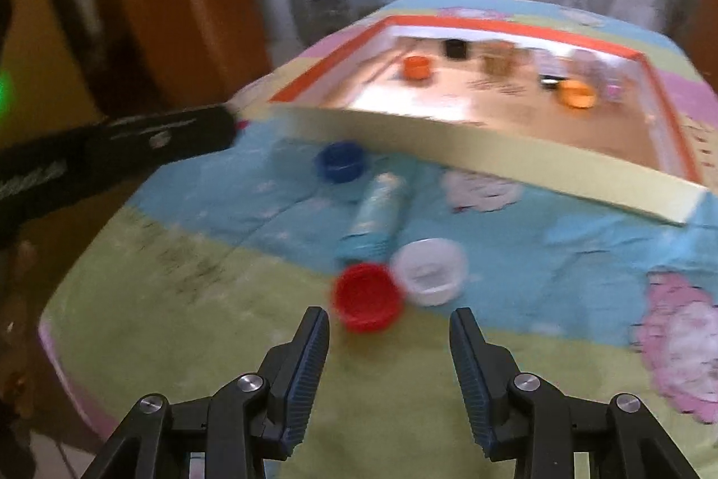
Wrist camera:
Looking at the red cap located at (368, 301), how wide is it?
2.8 centimeters
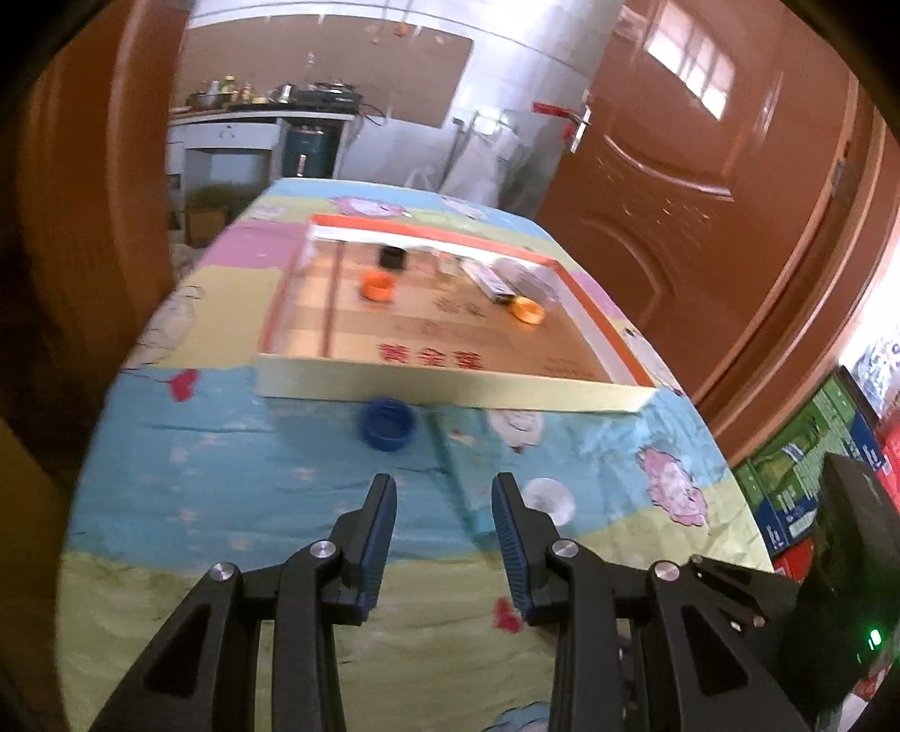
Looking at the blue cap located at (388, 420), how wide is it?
3.0 centimeters
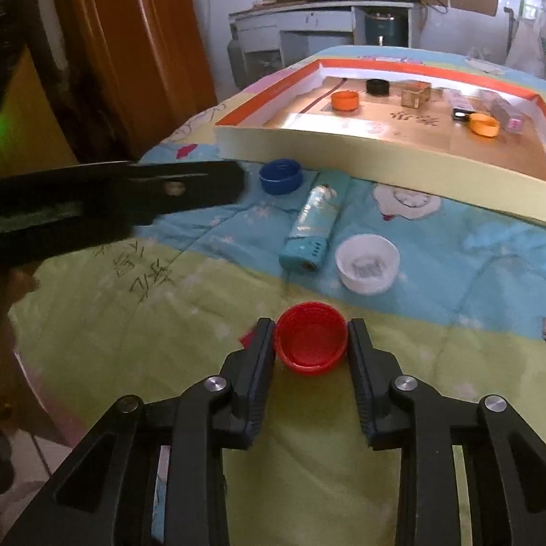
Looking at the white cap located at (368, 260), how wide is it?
3.0 centimeters
